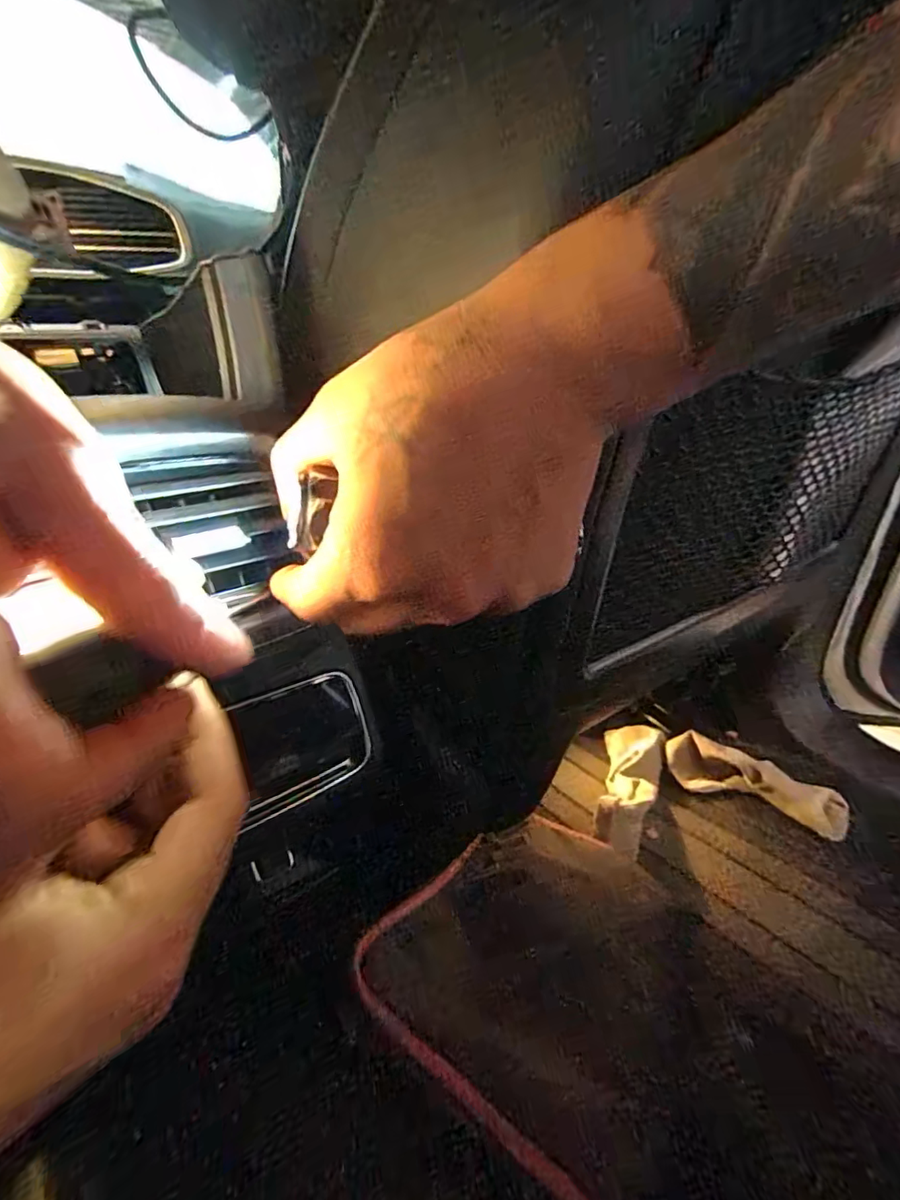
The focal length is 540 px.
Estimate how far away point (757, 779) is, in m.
0.621
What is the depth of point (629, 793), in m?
0.620
